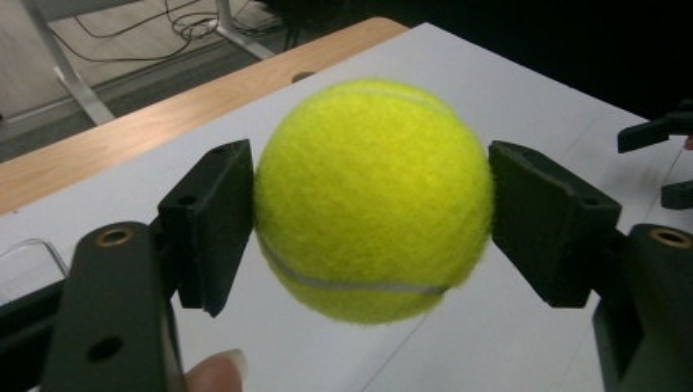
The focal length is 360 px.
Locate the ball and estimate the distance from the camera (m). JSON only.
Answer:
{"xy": [371, 200], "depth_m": 0.066}

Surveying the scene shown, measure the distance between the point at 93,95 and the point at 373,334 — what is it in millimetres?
1718

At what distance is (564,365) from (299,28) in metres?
2.118

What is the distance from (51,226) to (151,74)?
5.478 feet

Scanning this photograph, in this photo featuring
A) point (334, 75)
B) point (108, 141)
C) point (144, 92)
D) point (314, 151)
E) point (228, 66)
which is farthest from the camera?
point (228, 66)

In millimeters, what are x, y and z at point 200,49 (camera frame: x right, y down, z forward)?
(-775, -776, 1868)

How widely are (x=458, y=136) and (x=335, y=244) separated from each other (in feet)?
0.115

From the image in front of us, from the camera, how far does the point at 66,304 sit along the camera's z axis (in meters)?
0.054

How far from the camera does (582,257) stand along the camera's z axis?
2.94 inches

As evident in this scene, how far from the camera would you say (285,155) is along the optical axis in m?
0.075

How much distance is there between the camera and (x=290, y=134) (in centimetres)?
7.6

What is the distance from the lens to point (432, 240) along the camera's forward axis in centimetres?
6.9

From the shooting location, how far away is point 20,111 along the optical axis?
1.430m

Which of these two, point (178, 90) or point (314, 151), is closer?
point (314, 151)

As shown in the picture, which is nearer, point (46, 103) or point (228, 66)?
point (46, 103)

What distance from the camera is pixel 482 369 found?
23.9cm

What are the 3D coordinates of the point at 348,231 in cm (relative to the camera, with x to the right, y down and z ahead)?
(0.0, 0.7, 6.7)

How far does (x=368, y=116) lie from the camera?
70 millimetres
